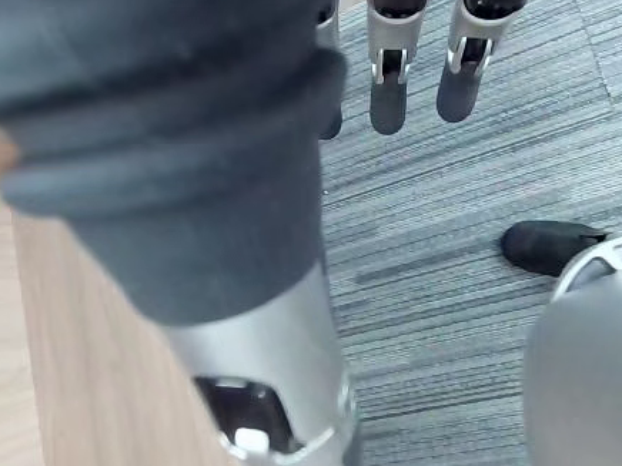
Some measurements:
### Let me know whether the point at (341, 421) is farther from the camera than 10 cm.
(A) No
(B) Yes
(A)

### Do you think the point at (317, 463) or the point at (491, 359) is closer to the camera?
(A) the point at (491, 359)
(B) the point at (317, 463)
(B)

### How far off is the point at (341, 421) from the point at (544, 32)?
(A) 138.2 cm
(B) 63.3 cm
(B)

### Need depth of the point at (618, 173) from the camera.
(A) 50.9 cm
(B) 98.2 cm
(A)

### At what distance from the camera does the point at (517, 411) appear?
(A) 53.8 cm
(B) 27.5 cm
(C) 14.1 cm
(A)

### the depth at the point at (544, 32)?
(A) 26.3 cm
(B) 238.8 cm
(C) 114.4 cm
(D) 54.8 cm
(D)

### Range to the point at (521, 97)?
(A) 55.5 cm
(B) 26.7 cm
(A)

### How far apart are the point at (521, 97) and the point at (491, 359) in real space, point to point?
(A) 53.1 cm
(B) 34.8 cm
(B)

